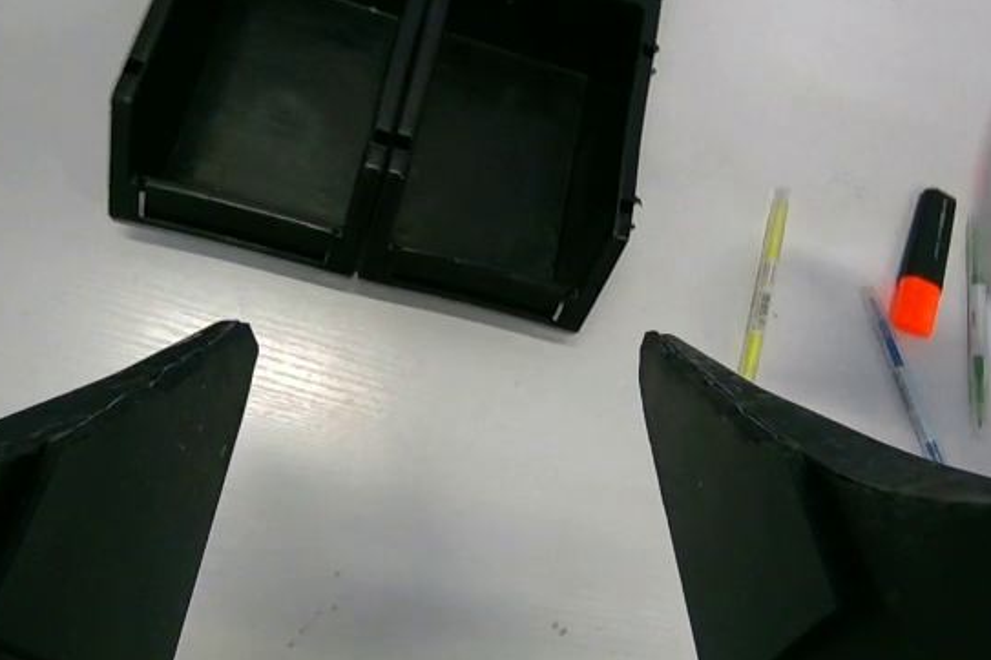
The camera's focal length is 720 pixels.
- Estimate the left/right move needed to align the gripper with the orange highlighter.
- Roughly 30 cm to the right.
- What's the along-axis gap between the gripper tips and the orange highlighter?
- Roughly 22 cm ahead of the tips.
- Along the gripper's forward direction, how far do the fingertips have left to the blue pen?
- The blue pen: 18 cm.
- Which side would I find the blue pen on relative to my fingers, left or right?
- right
